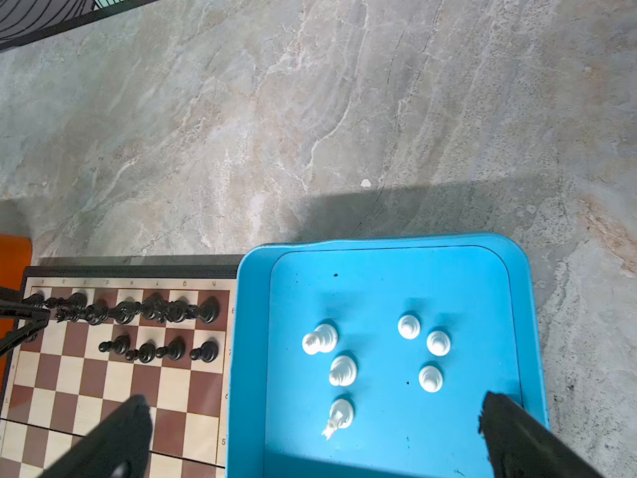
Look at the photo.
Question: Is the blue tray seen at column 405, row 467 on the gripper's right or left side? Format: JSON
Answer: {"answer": "right"}

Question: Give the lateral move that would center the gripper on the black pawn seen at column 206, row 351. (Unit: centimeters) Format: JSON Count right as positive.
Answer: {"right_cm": -8.5}

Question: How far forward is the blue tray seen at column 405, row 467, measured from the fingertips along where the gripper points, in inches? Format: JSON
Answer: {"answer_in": 2.9}

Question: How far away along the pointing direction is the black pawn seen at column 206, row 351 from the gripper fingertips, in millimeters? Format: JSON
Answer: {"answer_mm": 140}

